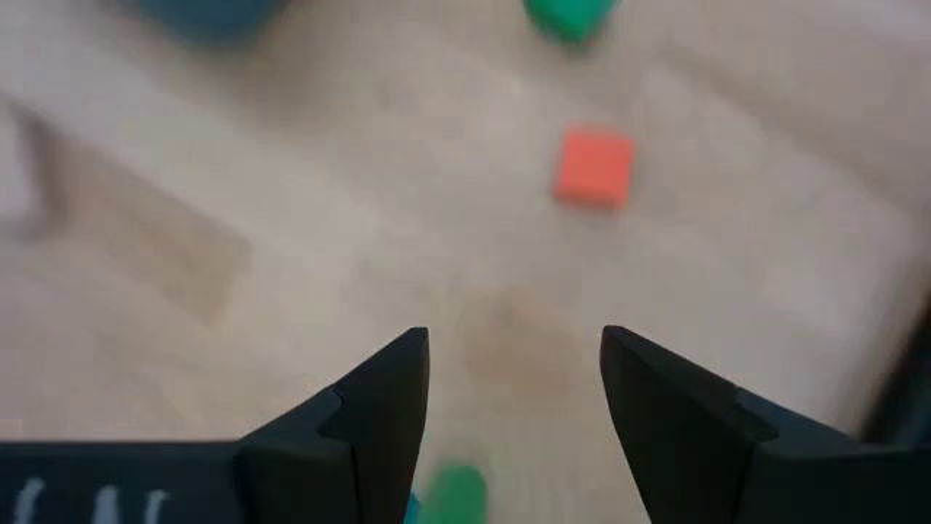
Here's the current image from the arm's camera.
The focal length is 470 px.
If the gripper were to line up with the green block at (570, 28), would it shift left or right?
right
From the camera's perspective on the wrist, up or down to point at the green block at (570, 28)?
up
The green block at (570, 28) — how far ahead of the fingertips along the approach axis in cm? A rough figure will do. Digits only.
15
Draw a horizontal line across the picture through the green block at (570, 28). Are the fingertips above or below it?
below
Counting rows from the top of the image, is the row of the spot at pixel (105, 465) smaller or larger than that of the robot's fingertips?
larger
